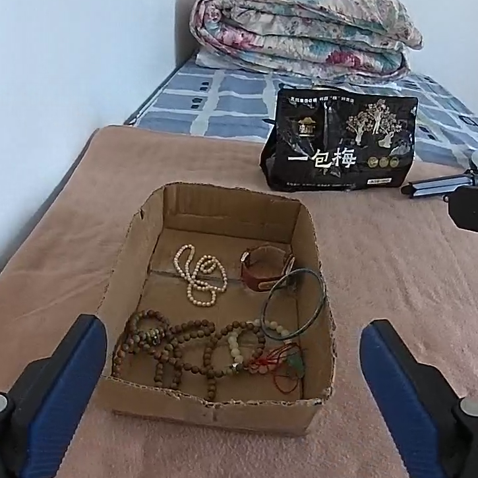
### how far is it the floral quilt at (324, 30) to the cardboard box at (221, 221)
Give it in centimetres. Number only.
94.8

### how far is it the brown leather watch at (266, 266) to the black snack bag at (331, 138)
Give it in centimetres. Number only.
23.8

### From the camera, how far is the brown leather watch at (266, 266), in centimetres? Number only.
43.7

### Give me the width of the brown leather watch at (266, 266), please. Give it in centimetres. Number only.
4.5

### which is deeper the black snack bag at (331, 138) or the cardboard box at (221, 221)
black snack bag

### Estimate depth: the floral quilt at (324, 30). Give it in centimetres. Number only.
115.4

